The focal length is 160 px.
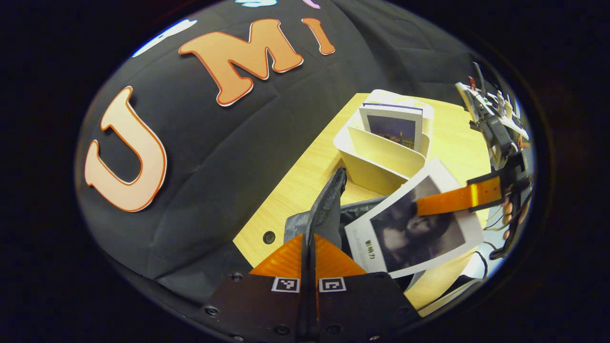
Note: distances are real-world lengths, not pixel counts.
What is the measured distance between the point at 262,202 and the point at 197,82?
1.828 ft

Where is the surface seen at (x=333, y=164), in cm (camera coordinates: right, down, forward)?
(12.2, -4.8, 60.3)

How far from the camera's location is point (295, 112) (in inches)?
21.49

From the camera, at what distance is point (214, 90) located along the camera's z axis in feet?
0.891

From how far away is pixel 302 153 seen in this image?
70.6cm

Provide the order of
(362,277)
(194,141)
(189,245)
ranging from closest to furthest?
(362,277)
(194,141)
(189,245)

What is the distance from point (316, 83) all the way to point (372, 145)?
41.2 cm

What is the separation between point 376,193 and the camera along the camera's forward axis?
463mm

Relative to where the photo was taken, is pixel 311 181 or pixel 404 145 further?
pixel 311 181

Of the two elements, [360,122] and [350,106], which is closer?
[360,122]

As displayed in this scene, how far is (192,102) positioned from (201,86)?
0.166 feet

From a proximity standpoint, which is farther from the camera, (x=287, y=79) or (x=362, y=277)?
(x=287, y=79)

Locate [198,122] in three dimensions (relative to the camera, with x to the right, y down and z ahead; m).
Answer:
(-0.255, -0.144, 0.284)

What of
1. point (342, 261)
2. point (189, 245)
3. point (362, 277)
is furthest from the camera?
point (189, 245)

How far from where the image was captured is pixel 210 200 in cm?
40.7

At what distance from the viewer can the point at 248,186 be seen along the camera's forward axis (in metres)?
0.522

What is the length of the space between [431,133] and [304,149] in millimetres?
542

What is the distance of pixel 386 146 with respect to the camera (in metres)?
0.374

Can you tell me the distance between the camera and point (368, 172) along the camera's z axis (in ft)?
1.255

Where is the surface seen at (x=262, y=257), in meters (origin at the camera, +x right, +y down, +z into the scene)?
(-0.151, 0.349, 0.472)

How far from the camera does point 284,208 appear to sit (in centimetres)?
57.3

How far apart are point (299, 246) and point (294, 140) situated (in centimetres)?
55.7

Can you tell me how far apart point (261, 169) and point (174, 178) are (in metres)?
0.310
